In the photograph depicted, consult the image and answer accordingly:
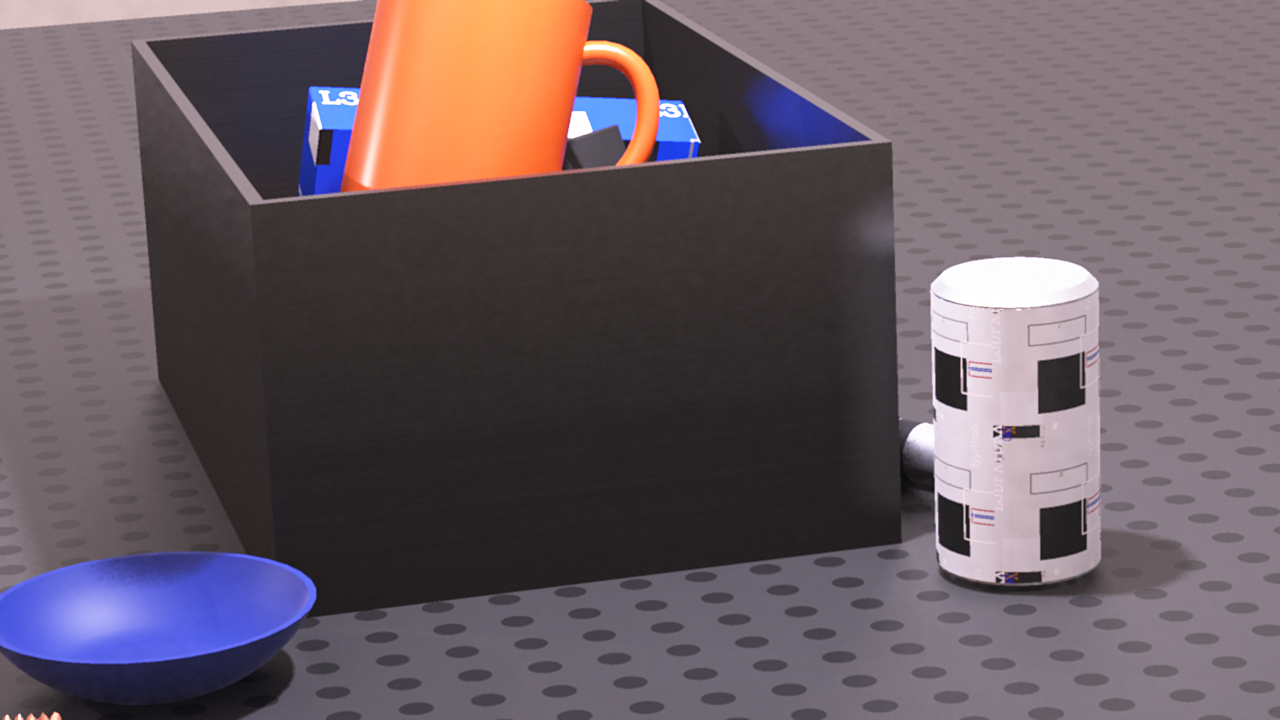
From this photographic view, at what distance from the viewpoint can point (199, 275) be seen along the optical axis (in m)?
1.573

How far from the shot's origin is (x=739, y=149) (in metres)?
1.649

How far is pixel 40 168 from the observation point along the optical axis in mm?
2277

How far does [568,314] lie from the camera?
143.1 cm

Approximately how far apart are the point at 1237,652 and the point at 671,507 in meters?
0.243

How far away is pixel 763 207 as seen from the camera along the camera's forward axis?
4.727 ft

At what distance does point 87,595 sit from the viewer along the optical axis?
4.641 feet

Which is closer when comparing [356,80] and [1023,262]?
[1023,262]

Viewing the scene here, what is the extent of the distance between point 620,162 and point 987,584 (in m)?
0.239

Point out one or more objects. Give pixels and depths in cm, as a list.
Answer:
- can (1016,423): 140.6 cm
- bowl (152,624): 141.4 cm

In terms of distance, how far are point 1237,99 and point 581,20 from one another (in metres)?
0.926

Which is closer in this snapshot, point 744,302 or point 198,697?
point 198,697

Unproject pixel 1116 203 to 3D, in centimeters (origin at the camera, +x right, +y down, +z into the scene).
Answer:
(27.2, -8.9, 206.1)

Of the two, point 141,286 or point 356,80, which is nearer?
point 356,80

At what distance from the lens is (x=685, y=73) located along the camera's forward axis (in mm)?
1728

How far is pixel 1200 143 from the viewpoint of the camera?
2204mm

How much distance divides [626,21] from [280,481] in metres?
0.457

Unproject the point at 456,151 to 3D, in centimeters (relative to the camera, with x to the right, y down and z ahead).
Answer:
(-7.4, -8.5, 146.2)
